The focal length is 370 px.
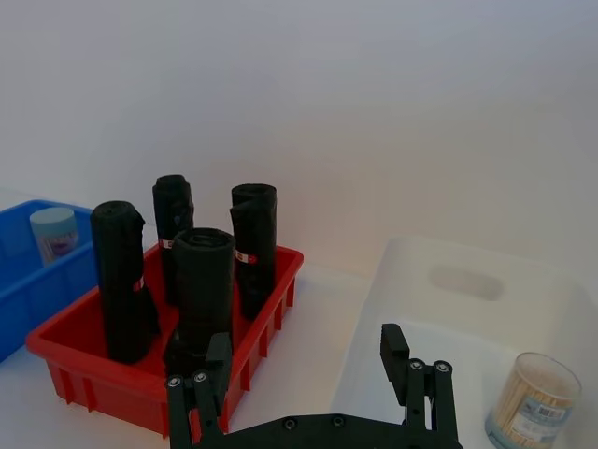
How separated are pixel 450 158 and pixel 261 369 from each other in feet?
1.088

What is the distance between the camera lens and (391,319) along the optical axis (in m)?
0.453

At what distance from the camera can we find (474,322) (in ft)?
1.411

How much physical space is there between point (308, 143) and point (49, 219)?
34.9 centimetres

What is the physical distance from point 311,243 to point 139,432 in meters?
0.337

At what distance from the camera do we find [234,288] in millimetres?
451

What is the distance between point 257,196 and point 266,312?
11.5 cm

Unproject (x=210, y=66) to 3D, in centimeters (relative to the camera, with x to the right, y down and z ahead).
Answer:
(-12.0, -21.8, 50.5)

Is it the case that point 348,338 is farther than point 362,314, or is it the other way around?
point 348,338

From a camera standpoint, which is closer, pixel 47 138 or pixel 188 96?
pixel 188 96

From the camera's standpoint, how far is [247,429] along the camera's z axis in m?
0.112

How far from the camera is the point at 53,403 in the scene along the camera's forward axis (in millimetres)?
329

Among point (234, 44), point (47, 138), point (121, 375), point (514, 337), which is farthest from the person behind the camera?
point (47, 138)

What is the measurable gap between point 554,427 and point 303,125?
1.333 ft

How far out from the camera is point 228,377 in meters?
0.157

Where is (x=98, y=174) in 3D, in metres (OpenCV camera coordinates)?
(-0.355, -0.090, 0.651)

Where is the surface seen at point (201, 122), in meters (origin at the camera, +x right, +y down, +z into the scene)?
(-0.143, -0.152, 0.544)

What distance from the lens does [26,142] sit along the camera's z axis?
675 mm

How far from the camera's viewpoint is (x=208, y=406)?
0.137 metres

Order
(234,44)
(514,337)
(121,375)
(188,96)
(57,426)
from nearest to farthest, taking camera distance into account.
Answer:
1. (121,375)
2. (57,426)
3. (514,337)
4. (234,44)
5. (188,96)

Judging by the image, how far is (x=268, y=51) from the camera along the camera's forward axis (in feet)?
1.547

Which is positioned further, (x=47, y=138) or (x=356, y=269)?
(x=47, y=138)

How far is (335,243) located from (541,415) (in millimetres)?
330
